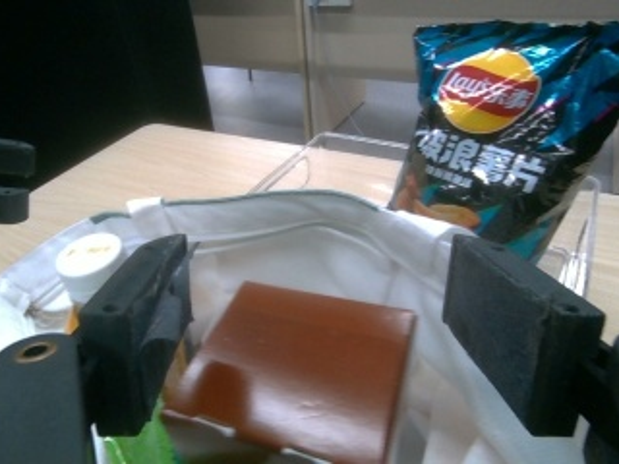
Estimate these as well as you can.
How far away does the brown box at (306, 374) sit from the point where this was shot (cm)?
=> 10.3 cm or so.
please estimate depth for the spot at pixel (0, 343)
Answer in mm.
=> Maybe 200 mm.
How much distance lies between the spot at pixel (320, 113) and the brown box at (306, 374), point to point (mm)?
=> Best guess: 1816 mm.
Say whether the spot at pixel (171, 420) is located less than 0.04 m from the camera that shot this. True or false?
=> false
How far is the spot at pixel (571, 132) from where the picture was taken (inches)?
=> That's 10.6 in.
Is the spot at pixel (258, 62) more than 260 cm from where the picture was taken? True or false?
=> false
